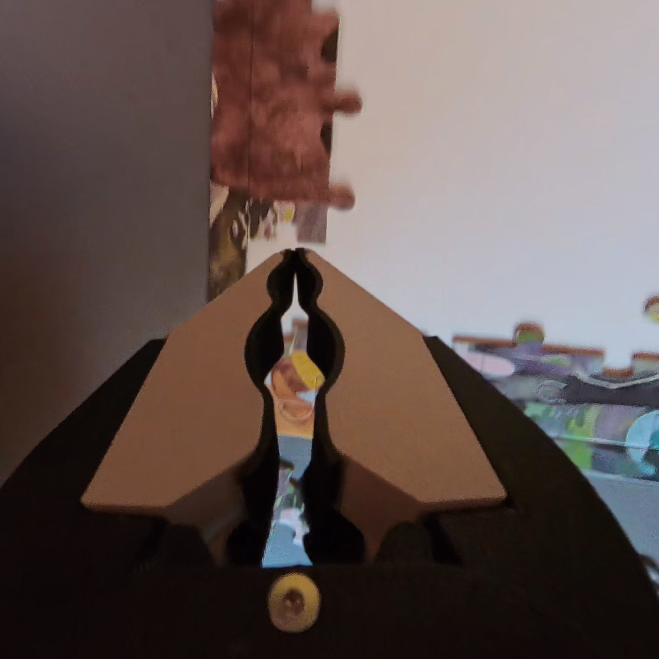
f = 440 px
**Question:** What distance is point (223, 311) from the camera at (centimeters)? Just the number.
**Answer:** 10.3

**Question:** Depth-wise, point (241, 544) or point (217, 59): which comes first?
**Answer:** point (217, 59)

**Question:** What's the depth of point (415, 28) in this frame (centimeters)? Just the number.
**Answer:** 15.0

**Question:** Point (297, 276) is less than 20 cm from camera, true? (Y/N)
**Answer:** Y

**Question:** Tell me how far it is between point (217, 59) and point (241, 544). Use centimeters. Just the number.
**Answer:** 20.4

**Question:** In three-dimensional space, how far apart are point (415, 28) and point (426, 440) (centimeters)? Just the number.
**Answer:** 14.5

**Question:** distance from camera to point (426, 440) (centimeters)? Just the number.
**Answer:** 7.7

